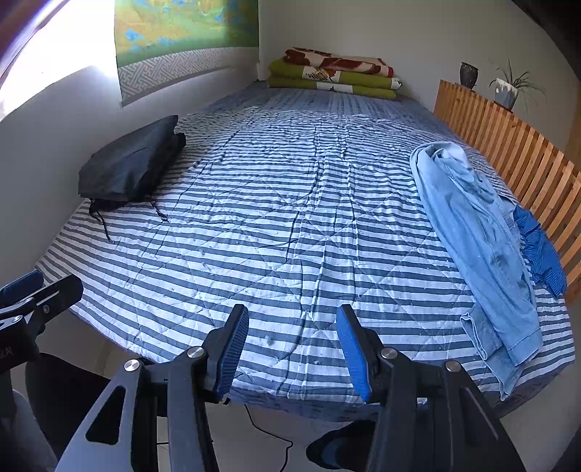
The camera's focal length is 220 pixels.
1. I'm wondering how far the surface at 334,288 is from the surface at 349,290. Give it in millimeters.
The distance is about 21 millimeters.
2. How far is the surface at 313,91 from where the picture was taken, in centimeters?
The surface at 313,91 sits about 116.8 centimeters away.
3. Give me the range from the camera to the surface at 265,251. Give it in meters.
0.322 meters or so.
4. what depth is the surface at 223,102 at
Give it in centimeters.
That's 104.4 centimeters.
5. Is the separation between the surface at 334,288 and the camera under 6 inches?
no
